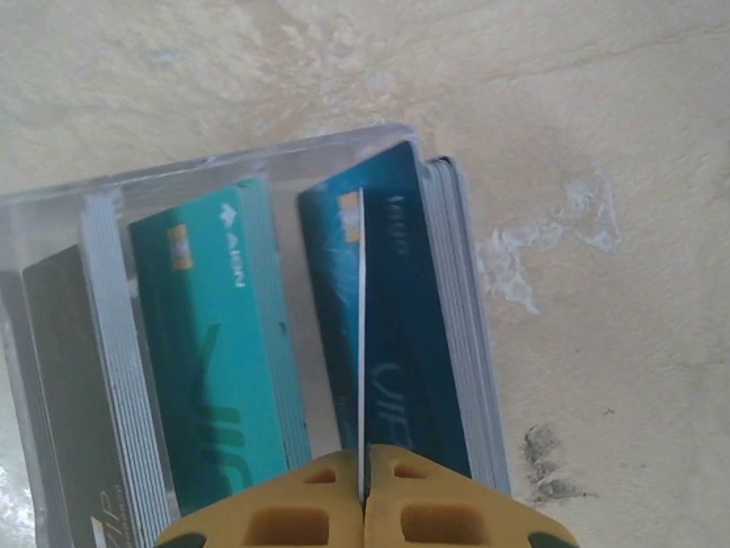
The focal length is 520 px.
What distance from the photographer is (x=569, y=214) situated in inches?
7.24

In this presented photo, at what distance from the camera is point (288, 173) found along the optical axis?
14.8 cm

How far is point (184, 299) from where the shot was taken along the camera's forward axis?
112 millimetres

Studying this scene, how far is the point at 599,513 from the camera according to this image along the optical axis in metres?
0.185

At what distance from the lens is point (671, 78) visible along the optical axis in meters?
0.189

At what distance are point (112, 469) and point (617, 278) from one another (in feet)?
0.558

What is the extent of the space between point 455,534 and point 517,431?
118mm

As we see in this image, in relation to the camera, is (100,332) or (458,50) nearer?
(100,332)

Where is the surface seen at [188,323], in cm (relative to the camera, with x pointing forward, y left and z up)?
(11.2, 3.9, -1.1)

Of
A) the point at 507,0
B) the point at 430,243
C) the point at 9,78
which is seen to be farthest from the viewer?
the point at 507,0

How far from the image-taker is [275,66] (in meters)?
0.171

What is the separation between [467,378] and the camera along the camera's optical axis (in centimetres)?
9.9

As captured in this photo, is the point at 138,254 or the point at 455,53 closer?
the point at 138,254

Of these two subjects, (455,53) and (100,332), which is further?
(455,53)

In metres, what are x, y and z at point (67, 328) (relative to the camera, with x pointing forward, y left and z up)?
(0.114, 0.066, -0.012)

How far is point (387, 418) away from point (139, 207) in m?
0.072

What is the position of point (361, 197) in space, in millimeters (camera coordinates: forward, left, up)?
(105, 1, 15)

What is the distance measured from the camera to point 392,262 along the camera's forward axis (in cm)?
10.1

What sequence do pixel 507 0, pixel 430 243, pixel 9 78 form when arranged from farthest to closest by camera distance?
pixel 507 0, pixel 9 78, pixel 430 243

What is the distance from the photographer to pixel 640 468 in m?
0.187

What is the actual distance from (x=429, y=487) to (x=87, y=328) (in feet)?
0.258

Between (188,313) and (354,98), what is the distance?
0.321 feet

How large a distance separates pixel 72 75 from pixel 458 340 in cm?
14.8
